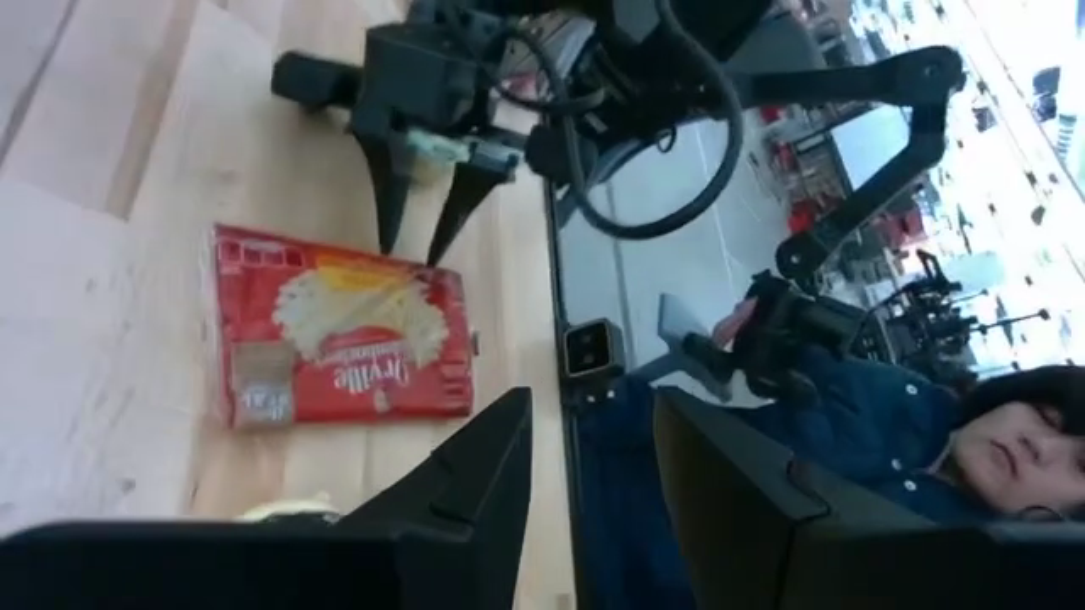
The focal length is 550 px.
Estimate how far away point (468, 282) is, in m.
0.42
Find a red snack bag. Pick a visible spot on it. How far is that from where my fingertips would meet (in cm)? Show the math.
Where the fingertips would meet: pixel (597, 406), depth ≈ 11.0 cm
Red snack bag: pixel (341, 321), depth ≈ 29.6 cm
Ahead = object depth - fingertip depth = 29.6 - 11.0 = 18.6 cm
Right of the fingertips ≈ -12.1 cm
Down from the fingertips ≈ -1.3 cm
Total distance = √(ahead² + right² + down²) = √(18.6² + (-12.1)² + (-1.3)²) = 22.2 cm
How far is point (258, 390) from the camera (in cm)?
24.9
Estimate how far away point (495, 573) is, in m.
0.07
